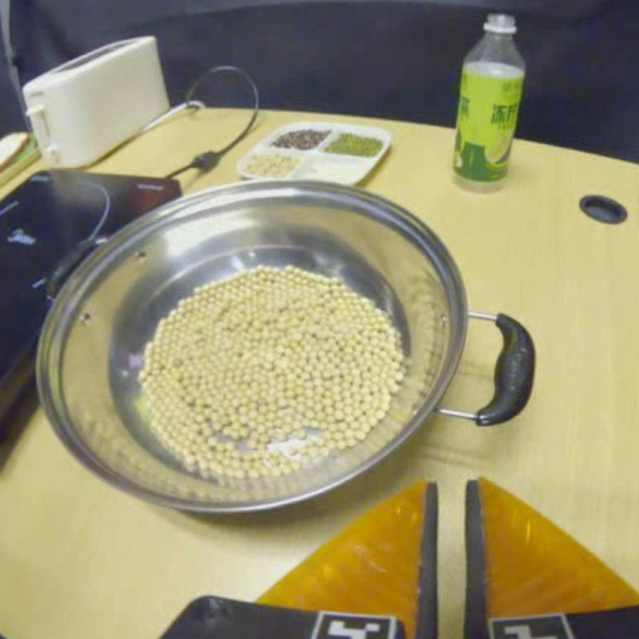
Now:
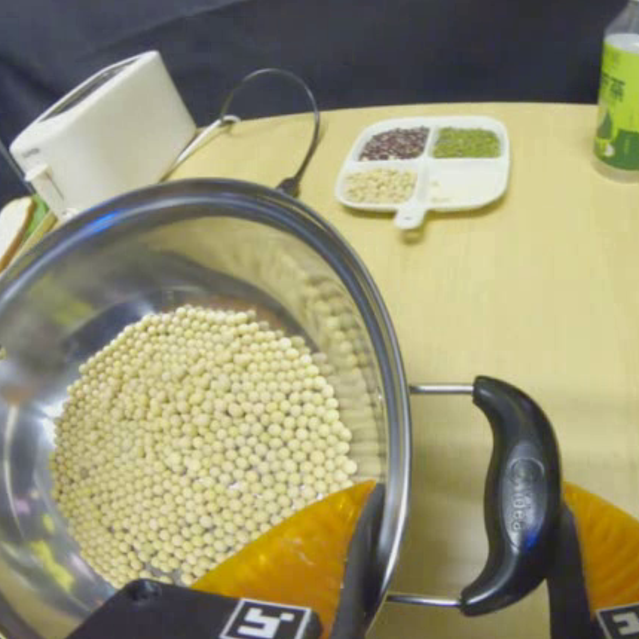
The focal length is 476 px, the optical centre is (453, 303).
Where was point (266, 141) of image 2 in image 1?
[214, 126]
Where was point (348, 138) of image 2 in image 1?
[269, 130]
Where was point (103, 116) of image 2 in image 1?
[99, 78]
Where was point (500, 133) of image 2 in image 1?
[385, 141]
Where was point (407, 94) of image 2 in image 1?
[338, 107]
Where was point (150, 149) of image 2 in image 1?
[127, 113]
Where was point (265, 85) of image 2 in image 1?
[224, 79]
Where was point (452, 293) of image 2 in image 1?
hidden
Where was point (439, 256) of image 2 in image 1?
hidden
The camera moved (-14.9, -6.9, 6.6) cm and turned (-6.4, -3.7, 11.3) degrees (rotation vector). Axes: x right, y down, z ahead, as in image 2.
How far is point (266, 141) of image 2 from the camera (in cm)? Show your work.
Match in image 1: (214, 126)
Lens distortion: too large to triangulate
Depth by eye ≈ 53.1 cm
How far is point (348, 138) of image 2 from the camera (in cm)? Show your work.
Match in image 1: (269, 130)
Lens distortion: too large to triangulate
Depth by eye ≈ 51.1 cm
